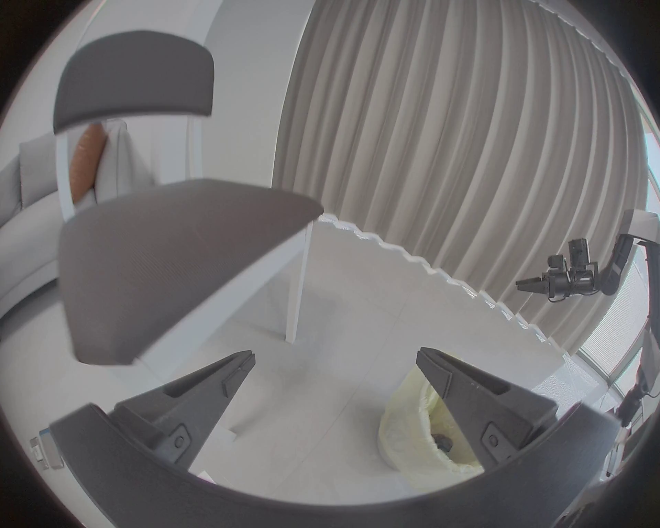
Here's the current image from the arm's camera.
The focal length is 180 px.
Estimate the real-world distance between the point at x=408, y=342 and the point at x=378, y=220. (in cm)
roughly 104.3 centimeters
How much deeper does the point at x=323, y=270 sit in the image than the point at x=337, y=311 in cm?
roughly 23.1 centimeters
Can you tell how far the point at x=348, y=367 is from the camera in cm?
roughly 52.3 centimeters
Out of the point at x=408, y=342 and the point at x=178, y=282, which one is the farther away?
the point at x=408, y=342
